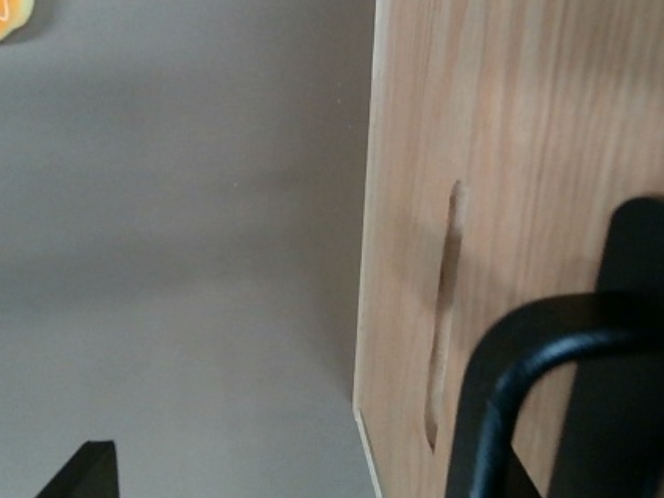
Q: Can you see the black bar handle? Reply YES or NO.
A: YES
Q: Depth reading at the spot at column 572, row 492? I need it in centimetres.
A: roughly 15.2 cm
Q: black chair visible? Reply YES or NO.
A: NO
